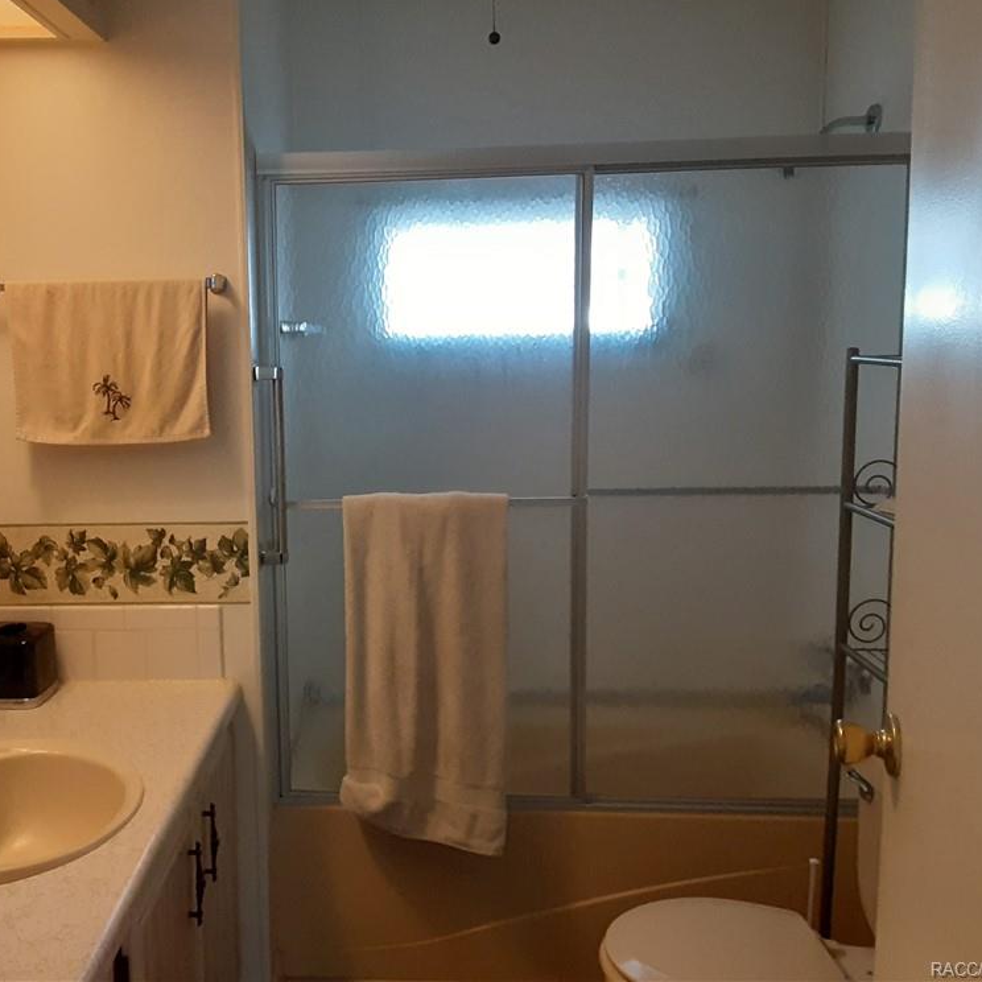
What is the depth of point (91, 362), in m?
2.034
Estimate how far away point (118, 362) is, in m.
2.034
